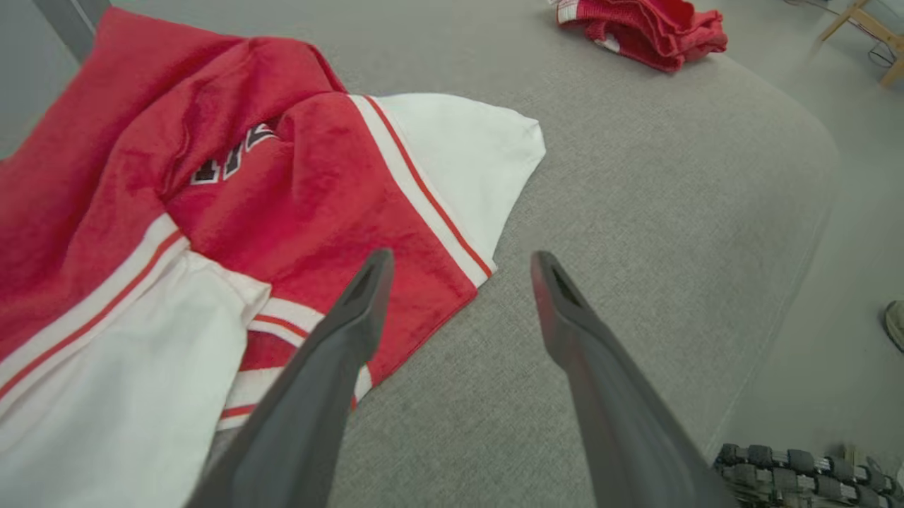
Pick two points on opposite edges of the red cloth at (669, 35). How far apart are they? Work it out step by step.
Real size ≈ 14.3 cm
Edge pixels: (586, 35), (725, 35)
Size in the image = 725 - 586 = 139 px
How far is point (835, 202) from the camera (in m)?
0.281
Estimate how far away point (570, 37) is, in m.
0.357
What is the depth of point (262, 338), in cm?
14.8
